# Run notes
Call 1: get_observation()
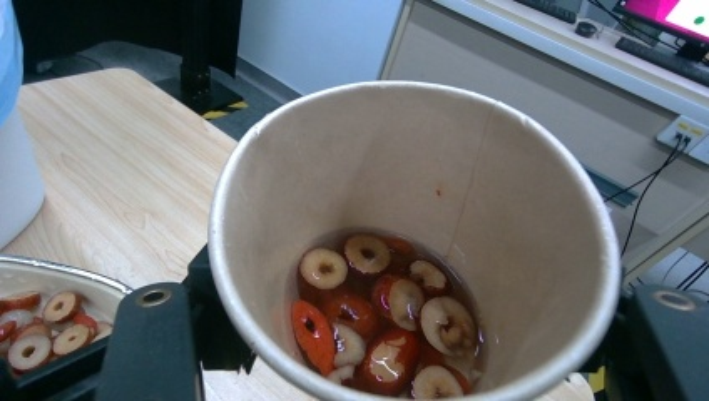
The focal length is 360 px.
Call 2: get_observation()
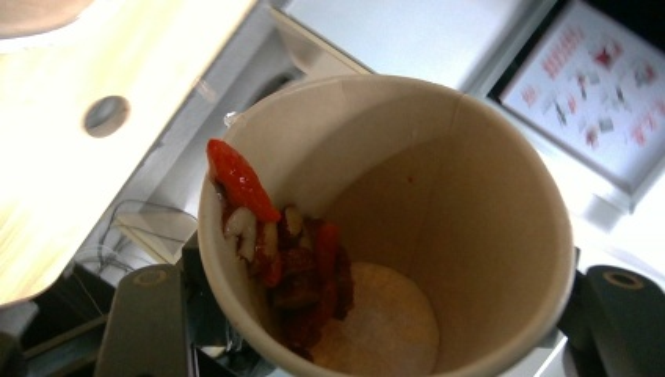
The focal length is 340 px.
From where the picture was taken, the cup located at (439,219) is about 13.3 cm away.
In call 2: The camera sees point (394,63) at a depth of 142.5 cm.
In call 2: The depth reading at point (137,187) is 151.7 cm.
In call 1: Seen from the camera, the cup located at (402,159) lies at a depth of 11.9 cm.
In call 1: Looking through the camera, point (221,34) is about 148.0 cm away.
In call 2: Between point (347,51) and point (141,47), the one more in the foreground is point (141,47).
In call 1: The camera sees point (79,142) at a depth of 45.0 cm.
